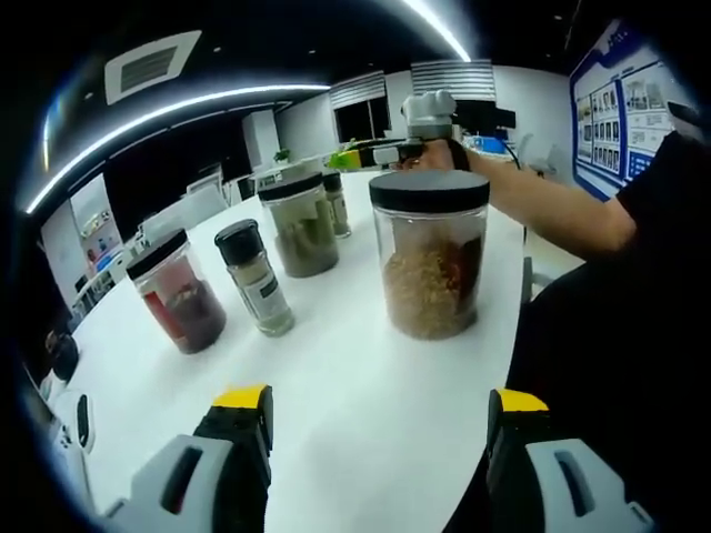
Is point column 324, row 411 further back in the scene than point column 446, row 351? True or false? False
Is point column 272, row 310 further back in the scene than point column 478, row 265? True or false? True
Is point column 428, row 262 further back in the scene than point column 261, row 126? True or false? False
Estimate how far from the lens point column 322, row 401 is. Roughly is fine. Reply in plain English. Roughly 0.15m.
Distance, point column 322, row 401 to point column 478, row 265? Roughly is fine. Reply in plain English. It comes to 0.15m.
